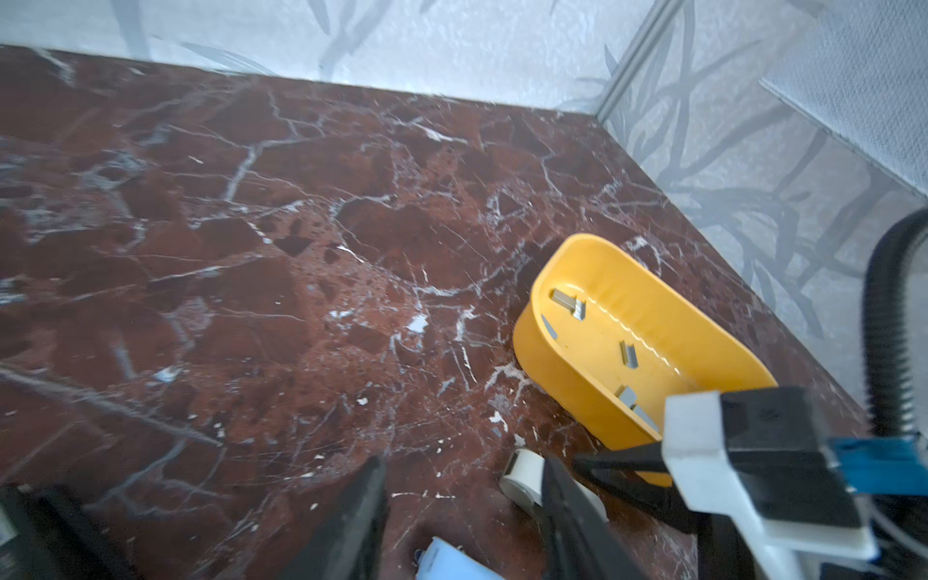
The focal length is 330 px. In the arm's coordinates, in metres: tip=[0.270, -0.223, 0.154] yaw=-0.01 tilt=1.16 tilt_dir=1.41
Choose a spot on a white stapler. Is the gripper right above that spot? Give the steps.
White stapler: pixel (522, 477)
Spot straight below the gripper: (381, 525)
Error right in the picture ~ 0.088 m
Error up in the picture ~ 0.025 m
Picture right, in the arm's axes = (cos(yaw), sin(yaw)) = (cos(-0.01), sin(-0.01)) = (1.000, -0.010)
Picture up, in the arm's axes = (-sin(yaw), cos(yaw)) = (0.010, 1.000)
Move = error right * picture right + error up * picture up = 0.088 * (1.000, -0.010) + 0.025 * (0.010, 1.000) = (0.088, 0.024) m
Target = tip + move = (0.270, -0.223) + (0.088, 0.024) = (0.358, -0.199) m
Length of the move = sqrt(0.088**2 + 0.024**2) = 0.091 m
Lined up (within 0.02 m)? 0.091 >= 0.02, so no
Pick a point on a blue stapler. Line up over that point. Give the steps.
Blue stapler: pixel (450, 562)
Spot straight below the gripper: (381, 525)
Error right in the picture ~ 0.036 m
Error up in the picture ~ -0.018 m
Picture right, in the arm's axes = (cos(yaw), sin(yaw)) = (cos(-0.01), sin(-0.01)) = (1.000, -0.010)
Picture up, in the arm's axes = (-sin(yaw), cos(yaw)) = (0.010, 1.000)
Move = error right * picture right + error up * picture up = 0.036 * (1.000, -0.010) + (-0.018) * (0.010, 1.000) = (0.036, -0.018) m
Target = tip + move = (0.270, -0.223) + (0.036, -0.018) = (0.306, -0.241) m
Length of the move = sqrt(0.036**2 + (-0.018)**2) = 0.040 m
Already lined up (within 0.02 m)? 0.040 >= 0.02, so no
